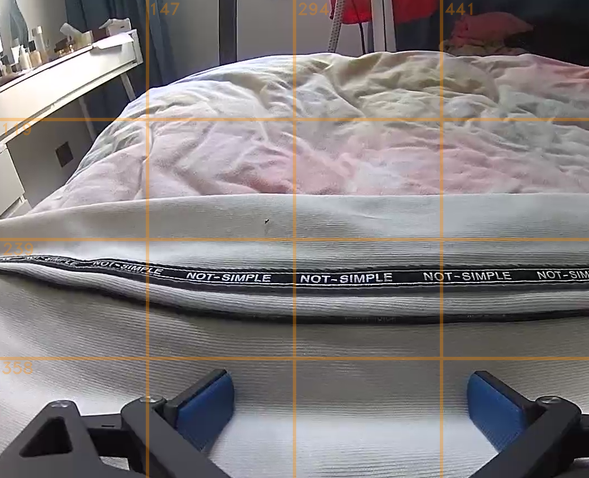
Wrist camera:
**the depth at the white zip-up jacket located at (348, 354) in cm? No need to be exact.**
16

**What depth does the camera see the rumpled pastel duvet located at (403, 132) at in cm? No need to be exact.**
39

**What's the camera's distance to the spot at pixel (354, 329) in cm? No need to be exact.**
17

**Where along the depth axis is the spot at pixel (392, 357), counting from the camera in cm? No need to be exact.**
15

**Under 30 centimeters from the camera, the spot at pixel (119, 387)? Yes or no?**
yes

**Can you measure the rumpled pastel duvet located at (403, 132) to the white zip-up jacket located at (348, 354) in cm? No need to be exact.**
29

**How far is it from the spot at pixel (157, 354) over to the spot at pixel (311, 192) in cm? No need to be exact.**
17

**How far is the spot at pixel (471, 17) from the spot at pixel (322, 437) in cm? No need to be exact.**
152

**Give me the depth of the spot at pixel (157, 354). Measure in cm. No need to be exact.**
17

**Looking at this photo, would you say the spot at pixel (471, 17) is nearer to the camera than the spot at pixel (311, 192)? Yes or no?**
no

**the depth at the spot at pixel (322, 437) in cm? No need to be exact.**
13

